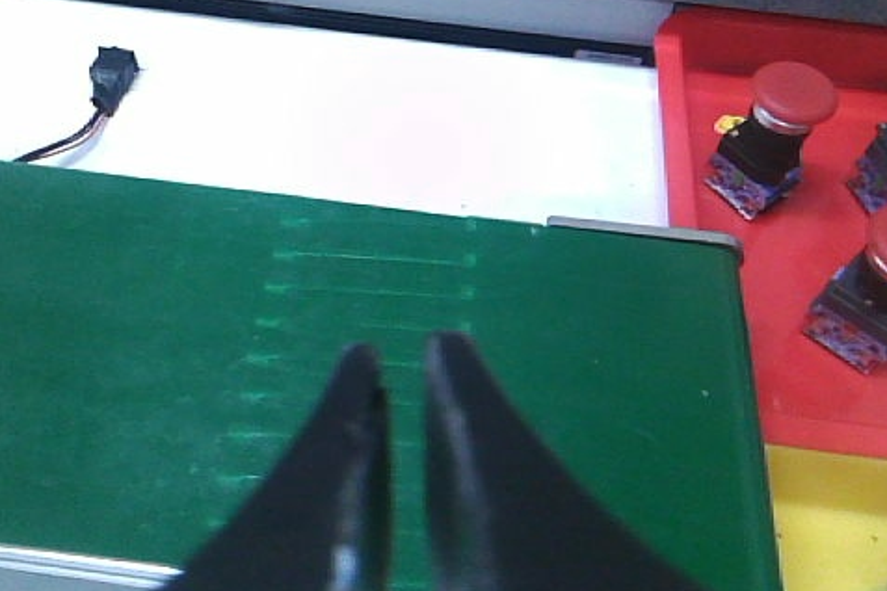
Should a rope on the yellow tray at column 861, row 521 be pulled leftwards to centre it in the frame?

yes

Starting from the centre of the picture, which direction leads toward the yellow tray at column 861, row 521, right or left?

right

